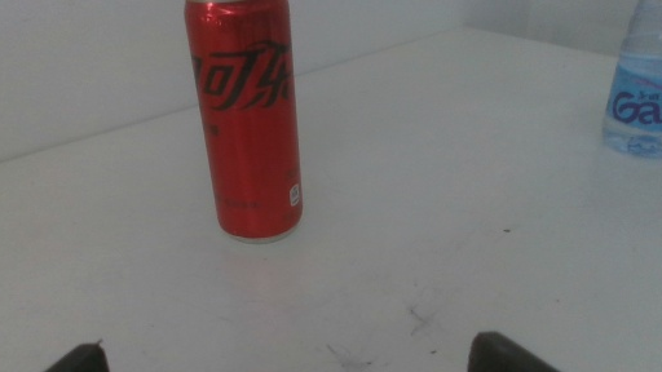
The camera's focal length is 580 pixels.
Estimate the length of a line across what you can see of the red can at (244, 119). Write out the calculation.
Physical size ≈ 5.2 cm
Edge pixels: (204, 122), (295, 116)
Apparent size = √((295 - 204)² + (122 - 116)²) = 91 px
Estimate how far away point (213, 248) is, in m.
0.391
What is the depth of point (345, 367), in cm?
28.4
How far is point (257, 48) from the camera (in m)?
0.294
